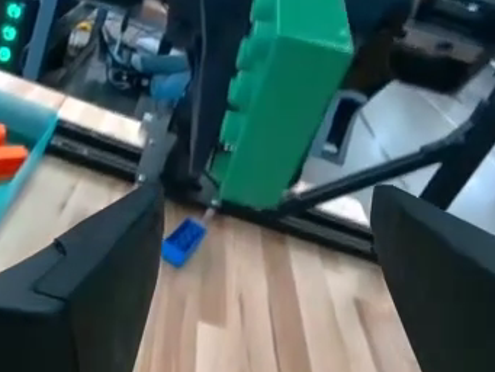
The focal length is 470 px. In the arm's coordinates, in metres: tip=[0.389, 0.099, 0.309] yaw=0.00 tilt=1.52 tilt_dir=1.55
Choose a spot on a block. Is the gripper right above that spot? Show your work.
Block: at (280, 93)
Where the gripper would land: below the image
Offset right in the image ~ -0.006 m
Offset up in the image ~ 0.021 m
Image right, in the arm's axes = (cos(yaw), sin(yaw)) = (cos(0.00), sin(0.00)) = (1.000, 0.000)
Image up, in the arm's axes = (-sin(yaw), cos(yaw)) = (0.000, 1.000)
Move = offset right * image right + offset up * image up = -0.006 * (1.000, 0.000) + 0.021 * (0.000, 1.000) = (-0.006, 0.021) m
Target = tip + move = (0.389, 0.099) + (-0.006, 0.021) = (0.383, 0.120) m
Length of the move = sqrt((-0.006)**2 + 0.021**2) = 0.022 m
Lined up (within 0.02 m)? 0.022 >= 0.02, so no
